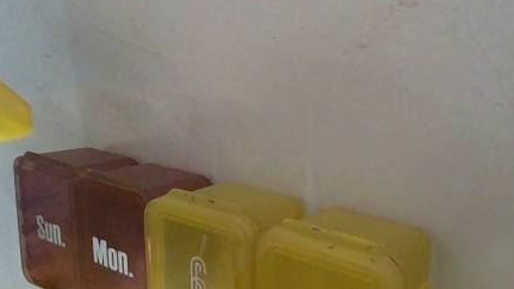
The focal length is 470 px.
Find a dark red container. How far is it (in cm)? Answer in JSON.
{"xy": [45, 176], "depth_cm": 11.9}
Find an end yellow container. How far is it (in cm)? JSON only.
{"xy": [341, 276], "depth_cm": 7.8}
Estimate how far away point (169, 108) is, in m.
0.13
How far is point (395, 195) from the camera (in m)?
0.10
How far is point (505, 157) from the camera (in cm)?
8.4
